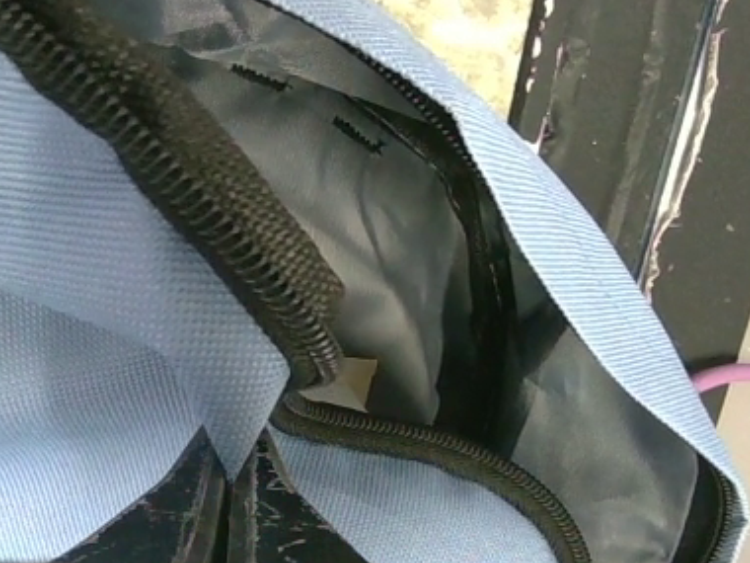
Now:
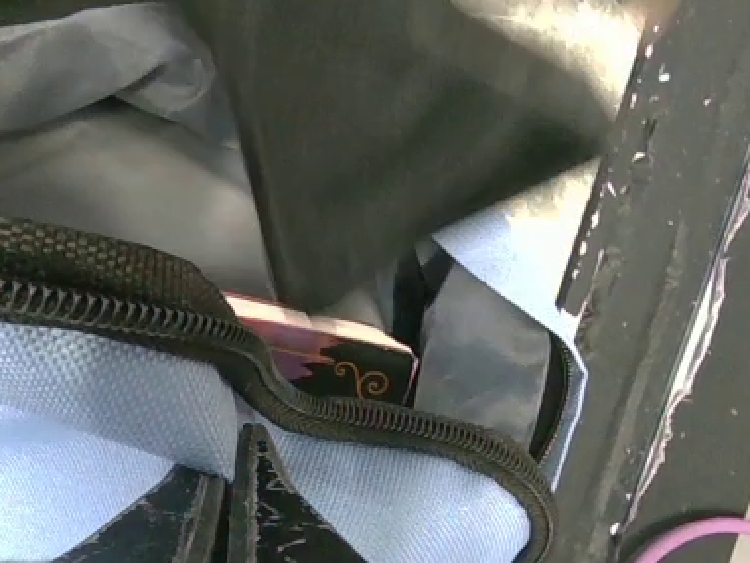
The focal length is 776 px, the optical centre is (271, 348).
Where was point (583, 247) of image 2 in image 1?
[536, 47]
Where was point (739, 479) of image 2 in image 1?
[734, 305]
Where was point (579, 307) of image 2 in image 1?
[537, 128]
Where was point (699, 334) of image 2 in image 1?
[687, 139]
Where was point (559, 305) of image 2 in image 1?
[511, 130]
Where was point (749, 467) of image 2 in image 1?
[745, 289]
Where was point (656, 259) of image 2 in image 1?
[630, 47]
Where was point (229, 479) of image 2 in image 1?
on the gripper
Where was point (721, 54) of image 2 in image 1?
out of view
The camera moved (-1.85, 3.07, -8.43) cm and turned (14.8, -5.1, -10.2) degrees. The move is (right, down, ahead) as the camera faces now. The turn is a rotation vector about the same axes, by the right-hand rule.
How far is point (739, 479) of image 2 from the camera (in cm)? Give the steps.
Match in image 1: (734, 305)
Lens distortion: small
Corrected for the turn = (734, 305) rotated by (-14.8, 5.1, 10.2) degrees = (833, 609)
Parallax in y = 609 - 479 = 130 px
Pixels from centre = 609 - 348 = 261 px
Depth = (focal length · move down - pixels from centre · move ahead) / parallax = (776 · 3.07 - 261 · (-8.43)) / 130 = (2382.32 - (-2200.23)) / 130 = 4582.55 / 130 = 35.3 cm
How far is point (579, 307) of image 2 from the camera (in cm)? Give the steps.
Match in image 1: (537, 128)
Lens distortion: small
Corrected for the turn = (537, 128) rotated by (-14.8, 5.1, 10.2) degrees = (625, 385)
Parallax in y = 385 - 307 = 78 px
Pixels from centre = 385 - 348 = 37 px
Depth = (focal length · move down - pixels from centre · move ahead) / parallax = (776 · 3.07 - 37 · (-8.43)) / 78 = (2382.32 - (-311.91)) / 78 = 2694.23 / 78 = 34.5 cm
